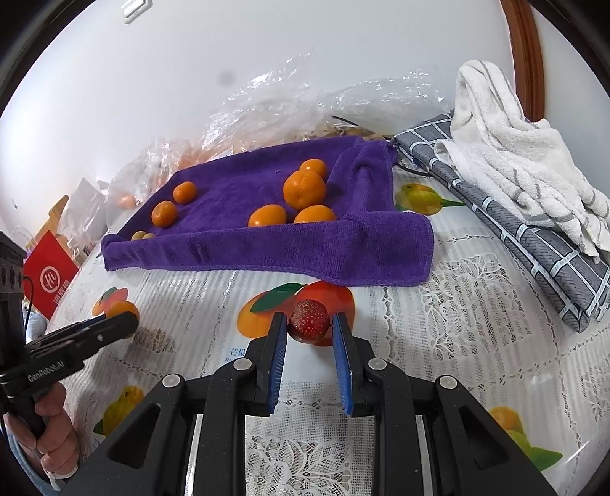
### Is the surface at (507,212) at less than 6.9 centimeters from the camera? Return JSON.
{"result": false}

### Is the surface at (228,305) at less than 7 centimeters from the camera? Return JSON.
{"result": false}

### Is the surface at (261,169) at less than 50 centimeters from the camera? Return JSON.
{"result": true}

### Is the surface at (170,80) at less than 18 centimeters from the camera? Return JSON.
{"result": false}

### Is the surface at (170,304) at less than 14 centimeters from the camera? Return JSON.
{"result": false}

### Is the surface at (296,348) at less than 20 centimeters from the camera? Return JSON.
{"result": true}

